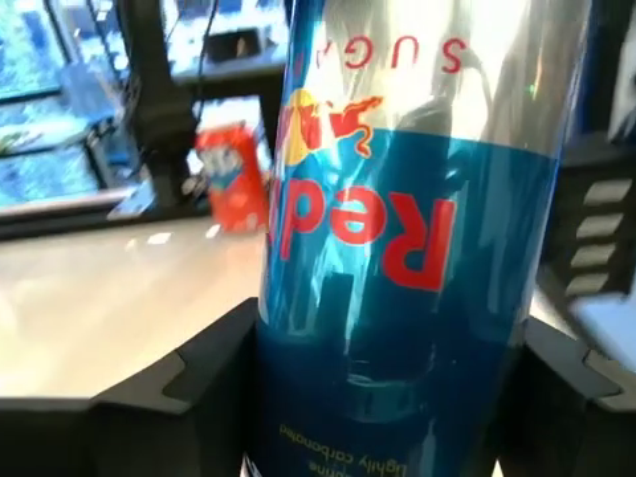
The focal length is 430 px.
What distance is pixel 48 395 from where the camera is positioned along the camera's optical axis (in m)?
0.307

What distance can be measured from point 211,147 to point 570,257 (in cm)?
47.9

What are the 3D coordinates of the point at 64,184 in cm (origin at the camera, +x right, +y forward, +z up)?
(-166.9, 275.4, 35.3)

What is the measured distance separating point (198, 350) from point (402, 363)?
0.035m

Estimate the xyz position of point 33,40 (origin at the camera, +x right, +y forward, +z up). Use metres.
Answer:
(-1.882, 2.764, 1.311)

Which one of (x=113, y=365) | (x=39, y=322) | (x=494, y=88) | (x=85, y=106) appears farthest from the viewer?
(x=85, y=106)

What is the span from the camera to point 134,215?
56.6 cm

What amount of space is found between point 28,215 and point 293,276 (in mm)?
720

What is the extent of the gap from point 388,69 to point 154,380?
6.0 centimetres

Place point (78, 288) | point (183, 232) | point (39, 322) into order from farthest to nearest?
point (183, 232) > point (78, 288) > point (39, 322)

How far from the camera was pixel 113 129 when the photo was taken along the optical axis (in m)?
2.116

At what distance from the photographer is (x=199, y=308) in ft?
1.252

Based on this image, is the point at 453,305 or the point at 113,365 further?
the point at 113,365

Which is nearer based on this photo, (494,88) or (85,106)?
(494,88)

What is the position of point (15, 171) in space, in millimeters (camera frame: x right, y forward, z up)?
(-2067, 2841, 457)

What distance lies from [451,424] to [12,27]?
3.636m

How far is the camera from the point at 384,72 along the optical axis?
0.067 metres

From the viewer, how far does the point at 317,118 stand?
7.2cm

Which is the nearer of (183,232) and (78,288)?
(78,288)

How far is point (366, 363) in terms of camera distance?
0.071 meters

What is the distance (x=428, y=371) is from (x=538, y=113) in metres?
0.045

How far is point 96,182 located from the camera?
85.25 inches

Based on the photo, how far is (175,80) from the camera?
0.490 meters
